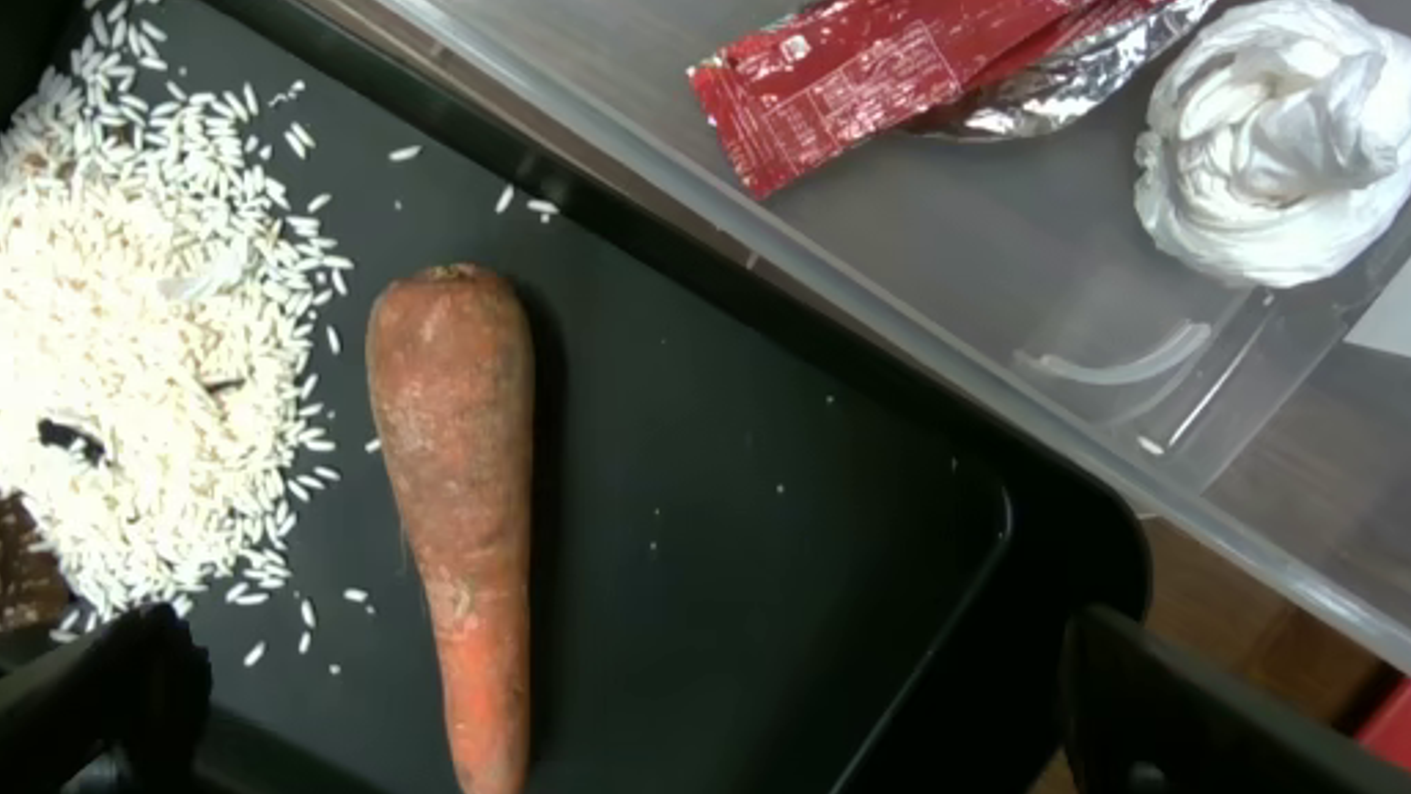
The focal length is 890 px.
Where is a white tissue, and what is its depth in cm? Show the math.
Location: (1297, 100)
Edges: (1164, 80), (1402, 206)
Apparent span = √((1402 − 1164)² + (206 − 80)²) = 269 px
Physical span ≈ 4.8 cm
Distance = focal length × physical span ÷ apparent span = 890 × 4.8 ÷ 269 = 15.9 cm
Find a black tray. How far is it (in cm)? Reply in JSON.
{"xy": [822, 556], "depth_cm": 21.5}
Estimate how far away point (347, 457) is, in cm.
21.0
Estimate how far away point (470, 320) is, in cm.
17.5
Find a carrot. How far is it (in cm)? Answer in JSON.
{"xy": [448, 333], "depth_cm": 17.3}
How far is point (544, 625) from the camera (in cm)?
21.7
